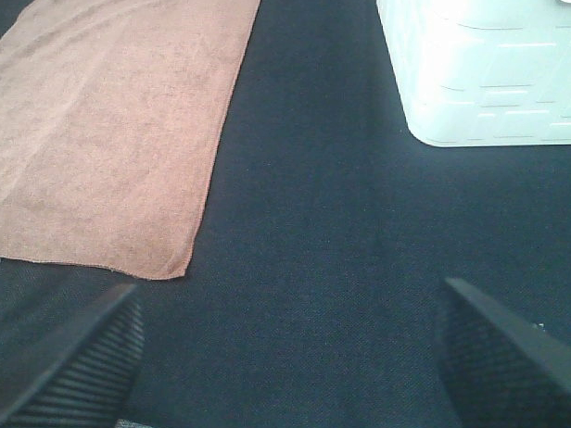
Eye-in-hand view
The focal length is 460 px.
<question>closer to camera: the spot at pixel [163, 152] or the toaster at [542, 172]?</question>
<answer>I can't tell, because I don't see any toaster.</answer>
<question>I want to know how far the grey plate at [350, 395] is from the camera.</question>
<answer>This image doesn't seem to have a grey plate in it.</answer>
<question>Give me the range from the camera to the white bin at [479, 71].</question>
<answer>I'd say 39.5 cm.</answer>
